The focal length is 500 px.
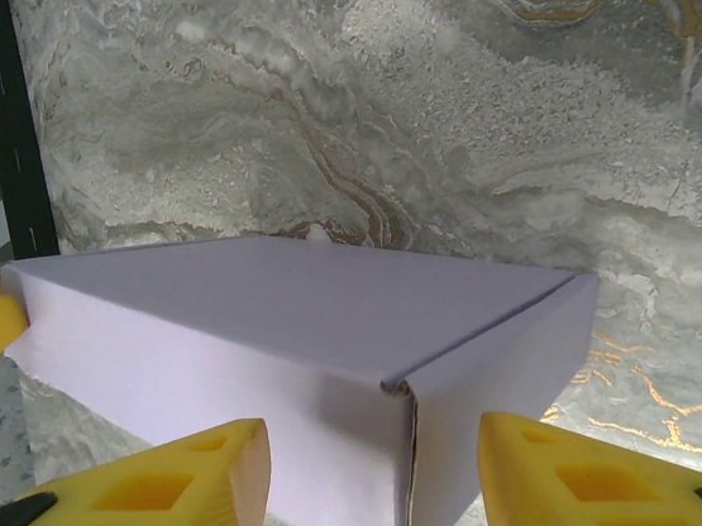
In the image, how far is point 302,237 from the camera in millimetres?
296

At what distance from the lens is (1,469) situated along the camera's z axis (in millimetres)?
626

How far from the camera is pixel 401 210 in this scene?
0.250 m

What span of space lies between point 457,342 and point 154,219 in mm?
334

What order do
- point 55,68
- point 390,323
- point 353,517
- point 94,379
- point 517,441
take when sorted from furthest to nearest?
point 55,68, point 94,379, point 390,323, point 353,517, point 517,441

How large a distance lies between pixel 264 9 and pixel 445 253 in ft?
0.607

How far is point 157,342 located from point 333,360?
0.191 feet

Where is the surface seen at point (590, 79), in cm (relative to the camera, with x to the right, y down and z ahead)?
(9.4, -7.3, 18.9)

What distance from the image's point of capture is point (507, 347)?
120mm

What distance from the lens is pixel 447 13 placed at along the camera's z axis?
0.222m

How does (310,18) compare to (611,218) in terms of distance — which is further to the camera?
(310,18)

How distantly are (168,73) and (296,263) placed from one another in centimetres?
22.7

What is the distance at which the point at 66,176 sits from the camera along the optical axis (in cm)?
47.8

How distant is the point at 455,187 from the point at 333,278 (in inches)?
3.31

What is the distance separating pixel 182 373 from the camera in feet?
0.428

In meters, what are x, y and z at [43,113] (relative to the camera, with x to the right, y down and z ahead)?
(-0.305, -0.149, 0.494)

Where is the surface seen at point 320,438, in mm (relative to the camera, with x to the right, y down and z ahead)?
(-6, 36, 102)

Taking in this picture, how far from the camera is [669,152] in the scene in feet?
0.575

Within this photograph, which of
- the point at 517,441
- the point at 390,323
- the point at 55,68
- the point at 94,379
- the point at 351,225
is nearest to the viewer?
the point at 517,441

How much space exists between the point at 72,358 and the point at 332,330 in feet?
0.337

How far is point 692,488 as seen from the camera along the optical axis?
0.203 ft

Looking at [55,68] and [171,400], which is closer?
[171,400]
